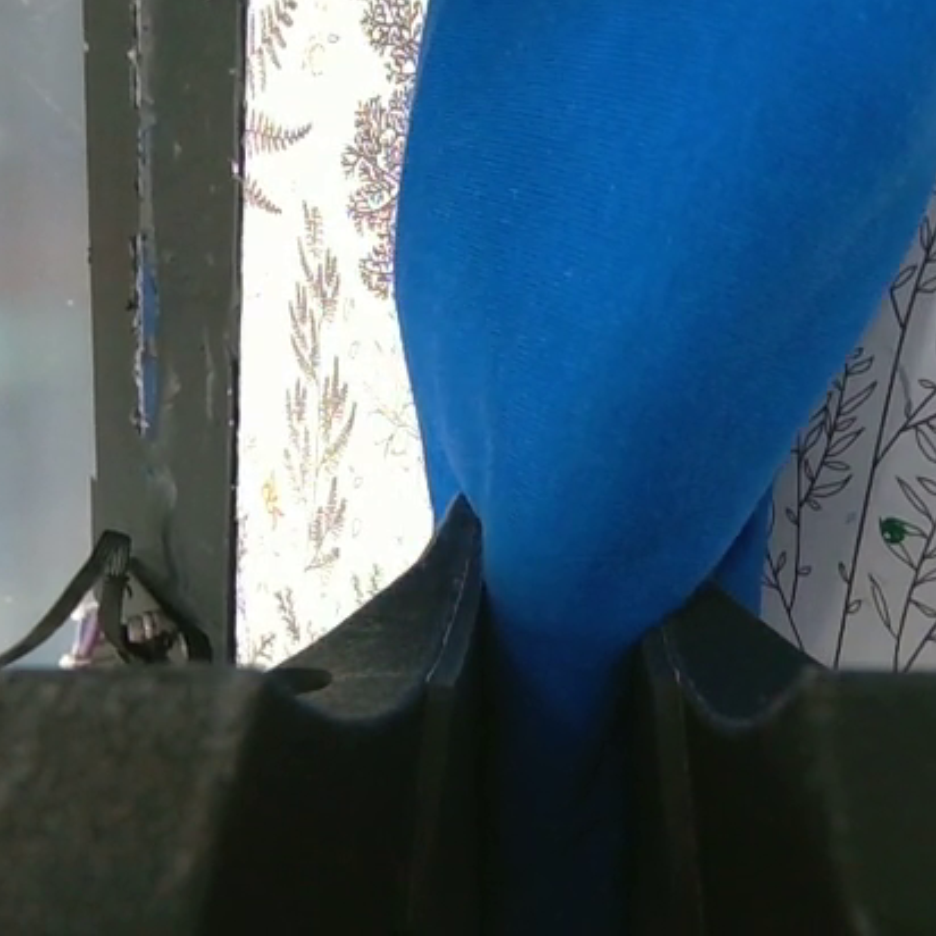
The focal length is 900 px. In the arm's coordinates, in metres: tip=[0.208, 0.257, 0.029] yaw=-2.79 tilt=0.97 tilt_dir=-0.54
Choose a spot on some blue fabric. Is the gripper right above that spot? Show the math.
Blue fabric: at (687, 89)
Spot straight below the gripper: (639, 491)
Gap right in the image ≈ 0.044 m
Gap up in the image ≈ 0.059 m
Image right, in the arm's axes = (cos(yaw), sin(yaw)) = (cos(-2.79), sin(-2.79)) = (-0.939, -0.344)
Image up, in the arm's axes = (-sin(yaw), cos(yaw)) = (0.344, -0.939)
Move = gap right · image right + gap up · image up = 0.044 · (-0.939, -0.344) + 0.059 · (0.344, -0.939) = (-0.021, -0.071) m
Target = tip + move = (0.208, 0.257) + (-0.021, -0.071) = (0.187, 0.186) m
Distance to move = √((-0.021)² + (-0.071)²) = 0.074 m
Lined up (within 0.02 m)? 0.074 ≥ 0.02, so no
